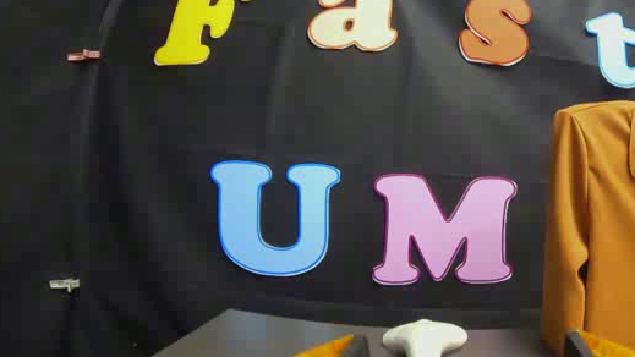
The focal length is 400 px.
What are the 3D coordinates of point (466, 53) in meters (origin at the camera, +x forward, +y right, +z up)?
(0.958, 0.375, 0.385)

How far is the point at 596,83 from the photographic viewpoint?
910mm

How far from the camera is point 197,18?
1.049 metres

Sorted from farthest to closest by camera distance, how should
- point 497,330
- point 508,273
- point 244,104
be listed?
point 244,104, point 508,273, point 497,330

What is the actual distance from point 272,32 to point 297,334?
0.832 meters

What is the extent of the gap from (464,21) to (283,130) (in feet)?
1.922

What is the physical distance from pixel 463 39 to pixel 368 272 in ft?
2.413

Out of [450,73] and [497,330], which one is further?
[450,73]

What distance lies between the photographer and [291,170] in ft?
3.260

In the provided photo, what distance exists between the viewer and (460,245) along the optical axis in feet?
3.041

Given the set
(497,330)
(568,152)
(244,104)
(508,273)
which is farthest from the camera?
(244,104)

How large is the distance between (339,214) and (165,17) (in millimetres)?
839

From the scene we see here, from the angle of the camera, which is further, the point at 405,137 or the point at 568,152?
the point at 405,137

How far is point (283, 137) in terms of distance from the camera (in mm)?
1000

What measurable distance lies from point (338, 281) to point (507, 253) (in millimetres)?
434

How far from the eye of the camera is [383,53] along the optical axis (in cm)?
98.0

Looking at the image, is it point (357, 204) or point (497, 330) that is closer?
point (497, 330)

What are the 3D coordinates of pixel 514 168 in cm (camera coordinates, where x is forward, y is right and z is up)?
(92.3, 49.3, 3.0)

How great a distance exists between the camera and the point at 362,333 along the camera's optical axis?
598 mm

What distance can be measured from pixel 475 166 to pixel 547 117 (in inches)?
10.32

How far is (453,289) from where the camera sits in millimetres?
921

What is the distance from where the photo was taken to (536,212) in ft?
2.961

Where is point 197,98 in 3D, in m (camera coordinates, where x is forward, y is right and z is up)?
(1.032, -0.336, 0.233)
